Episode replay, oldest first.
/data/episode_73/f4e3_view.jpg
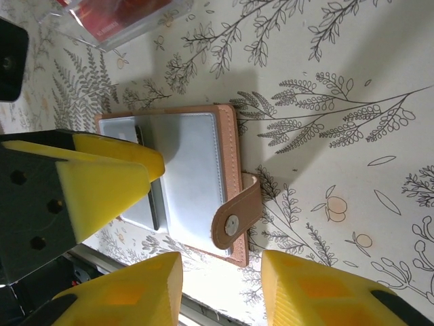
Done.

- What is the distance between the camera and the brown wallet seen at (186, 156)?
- 7 in
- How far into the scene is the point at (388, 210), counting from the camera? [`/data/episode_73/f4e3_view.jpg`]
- 5 in
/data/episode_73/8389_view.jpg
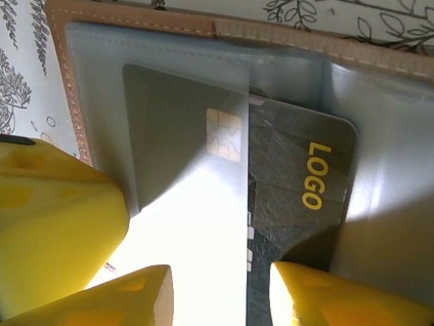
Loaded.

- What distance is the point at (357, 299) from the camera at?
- 3 in
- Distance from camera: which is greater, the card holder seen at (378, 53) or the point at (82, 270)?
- The point at (82, 270)
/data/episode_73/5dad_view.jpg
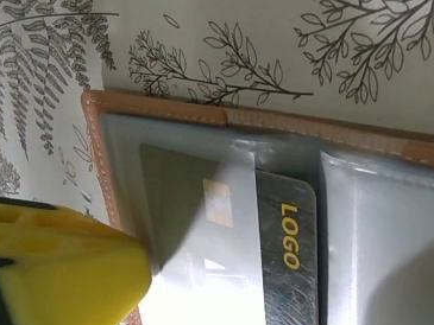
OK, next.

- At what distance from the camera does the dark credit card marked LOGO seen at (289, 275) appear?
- 4 in
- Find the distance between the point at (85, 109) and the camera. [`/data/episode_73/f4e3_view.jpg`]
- 10 in
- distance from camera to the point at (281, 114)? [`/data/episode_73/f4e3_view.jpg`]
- 5 in
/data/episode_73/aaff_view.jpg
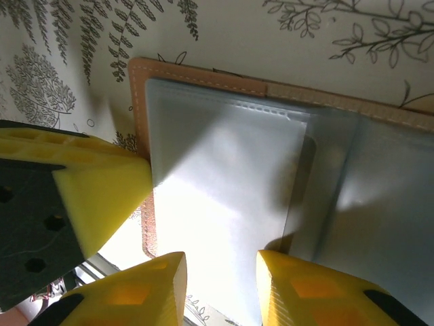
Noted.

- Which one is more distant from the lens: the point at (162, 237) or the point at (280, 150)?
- The point at (162, 237)
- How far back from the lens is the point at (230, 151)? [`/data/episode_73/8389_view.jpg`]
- 4 in
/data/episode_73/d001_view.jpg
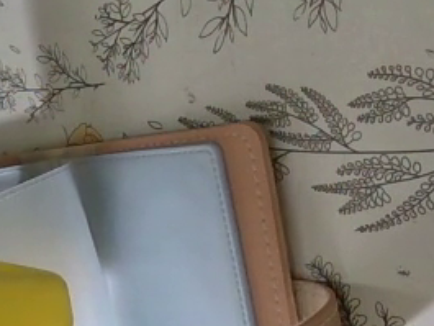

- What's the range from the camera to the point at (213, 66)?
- 6 in
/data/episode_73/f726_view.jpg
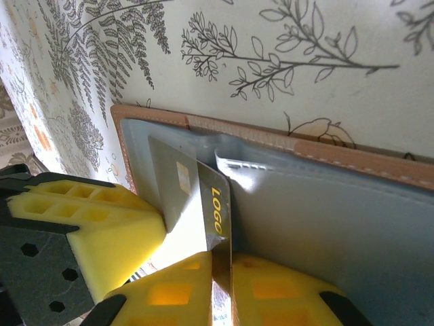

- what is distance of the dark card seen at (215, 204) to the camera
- 3 in
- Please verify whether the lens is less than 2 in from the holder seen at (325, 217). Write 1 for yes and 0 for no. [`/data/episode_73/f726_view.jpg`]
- 0
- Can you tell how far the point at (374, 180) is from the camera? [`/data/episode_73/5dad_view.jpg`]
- 3 in
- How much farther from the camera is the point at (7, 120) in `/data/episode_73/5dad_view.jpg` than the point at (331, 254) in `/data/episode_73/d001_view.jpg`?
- 2 in
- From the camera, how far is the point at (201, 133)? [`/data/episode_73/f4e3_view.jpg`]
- 6 in
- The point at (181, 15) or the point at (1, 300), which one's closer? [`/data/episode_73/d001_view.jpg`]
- The point at (1, 300)
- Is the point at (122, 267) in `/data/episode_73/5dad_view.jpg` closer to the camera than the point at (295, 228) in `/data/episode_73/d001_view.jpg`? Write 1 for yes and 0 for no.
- 1
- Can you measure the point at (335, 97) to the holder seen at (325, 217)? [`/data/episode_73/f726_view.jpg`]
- 1 in
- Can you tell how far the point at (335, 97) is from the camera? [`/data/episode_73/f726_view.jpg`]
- 2 in
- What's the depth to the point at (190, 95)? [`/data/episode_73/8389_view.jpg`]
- 4 in
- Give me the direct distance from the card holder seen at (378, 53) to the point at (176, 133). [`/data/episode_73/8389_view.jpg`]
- 2 in
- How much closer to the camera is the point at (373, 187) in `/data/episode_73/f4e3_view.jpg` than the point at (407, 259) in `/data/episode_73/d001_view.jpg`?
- 1 in
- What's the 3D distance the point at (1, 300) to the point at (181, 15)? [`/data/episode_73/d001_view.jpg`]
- 3 in
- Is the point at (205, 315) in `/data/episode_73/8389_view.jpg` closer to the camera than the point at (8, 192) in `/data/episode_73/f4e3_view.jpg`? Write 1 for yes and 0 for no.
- 0
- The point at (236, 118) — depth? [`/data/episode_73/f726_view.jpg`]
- 3 in
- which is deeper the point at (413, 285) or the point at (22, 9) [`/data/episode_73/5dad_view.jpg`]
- The point at (22, 9)
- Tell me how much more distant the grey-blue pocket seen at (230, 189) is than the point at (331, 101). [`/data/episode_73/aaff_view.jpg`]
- 1 in
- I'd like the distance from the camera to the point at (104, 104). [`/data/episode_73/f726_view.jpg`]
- 6 in
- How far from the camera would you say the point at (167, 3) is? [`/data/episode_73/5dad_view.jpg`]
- 5 in
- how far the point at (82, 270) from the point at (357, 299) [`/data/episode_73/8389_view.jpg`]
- 3 in
